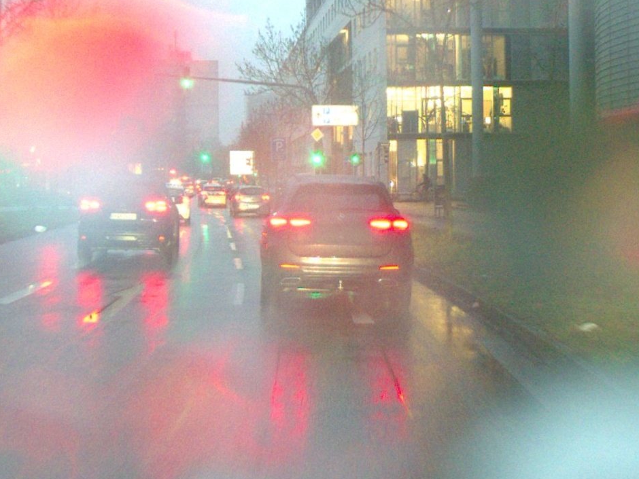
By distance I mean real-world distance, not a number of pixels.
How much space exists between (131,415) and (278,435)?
194 inches

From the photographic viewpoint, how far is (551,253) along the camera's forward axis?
19545 mm

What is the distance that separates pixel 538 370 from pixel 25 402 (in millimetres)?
4242

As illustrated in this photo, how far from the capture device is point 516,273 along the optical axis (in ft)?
52.4

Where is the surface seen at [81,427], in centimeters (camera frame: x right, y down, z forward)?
(-153, 115, 717)

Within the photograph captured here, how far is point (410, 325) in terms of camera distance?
12416mm

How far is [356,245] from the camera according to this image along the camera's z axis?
12541mm

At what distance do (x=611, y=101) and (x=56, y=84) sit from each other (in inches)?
934

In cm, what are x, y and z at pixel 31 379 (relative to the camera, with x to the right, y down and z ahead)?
(-227, 105, 879)

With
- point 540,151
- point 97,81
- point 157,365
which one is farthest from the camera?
point 540,151

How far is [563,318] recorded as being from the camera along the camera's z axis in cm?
1113

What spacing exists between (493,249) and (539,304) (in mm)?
10201

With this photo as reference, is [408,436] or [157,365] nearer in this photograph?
[157,365]

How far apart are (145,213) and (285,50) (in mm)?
26207

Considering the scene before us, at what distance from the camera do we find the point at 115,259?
810 inches

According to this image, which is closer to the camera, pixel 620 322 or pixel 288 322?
pixel 620 322

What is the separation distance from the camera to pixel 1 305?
45.1 ft

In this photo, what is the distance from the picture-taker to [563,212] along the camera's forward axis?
42886 millimetres

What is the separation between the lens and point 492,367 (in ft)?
40.3

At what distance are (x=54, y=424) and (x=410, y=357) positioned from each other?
5.93m

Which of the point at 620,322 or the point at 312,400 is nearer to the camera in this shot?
the point at 620,322

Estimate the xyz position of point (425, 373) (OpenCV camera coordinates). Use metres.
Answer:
(1.20, 1.45, 12.52)

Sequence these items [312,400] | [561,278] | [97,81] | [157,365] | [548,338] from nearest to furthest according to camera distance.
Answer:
[157,365], [548,338], [312,400], [561,278], [97,81]
